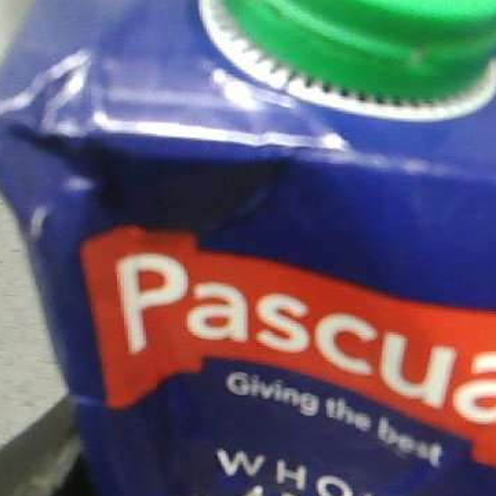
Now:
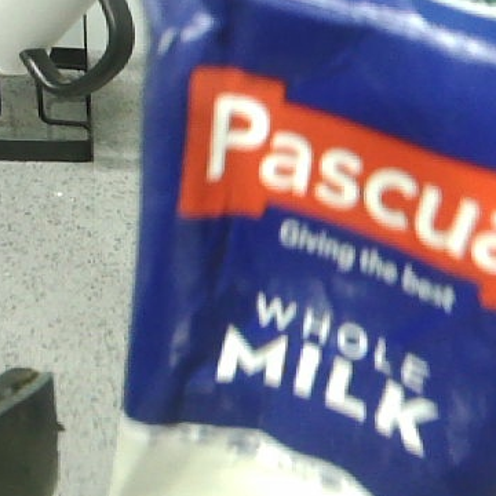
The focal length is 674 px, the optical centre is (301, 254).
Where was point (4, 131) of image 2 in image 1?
hidden
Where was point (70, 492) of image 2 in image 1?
out of view
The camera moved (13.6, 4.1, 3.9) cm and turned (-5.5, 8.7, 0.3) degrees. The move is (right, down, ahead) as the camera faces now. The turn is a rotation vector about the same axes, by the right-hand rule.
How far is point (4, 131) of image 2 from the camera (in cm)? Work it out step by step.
Same point in image 1: hidden, so can't triangulate
Estimated depth ≈ 38.7 cm
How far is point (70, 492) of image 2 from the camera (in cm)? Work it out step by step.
Same point in image 1: out of view, so can't triangulate
Estimated depth ≈ 23.0 cm
